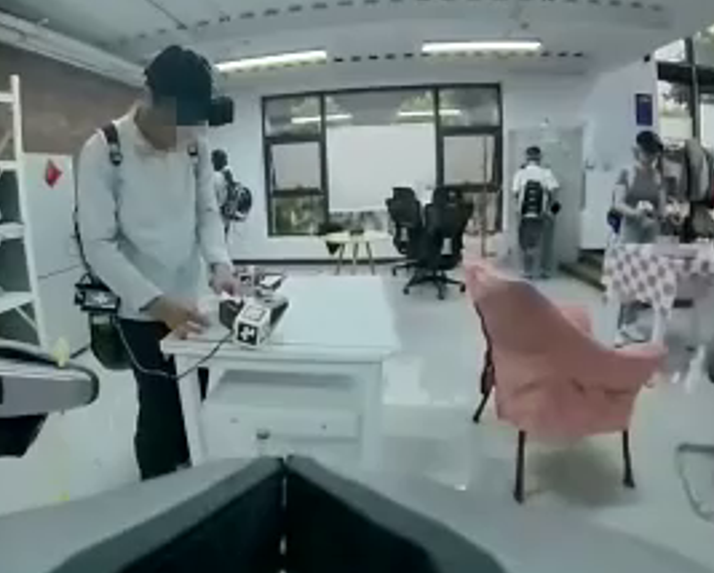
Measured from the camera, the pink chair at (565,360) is 1257 mm away.
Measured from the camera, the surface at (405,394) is 2151 mm away.
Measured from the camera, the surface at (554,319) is 1215 mm away.
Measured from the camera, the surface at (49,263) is 2122 mm away.
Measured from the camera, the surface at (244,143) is 4518 mm away.
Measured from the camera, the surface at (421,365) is 2487 mm away.
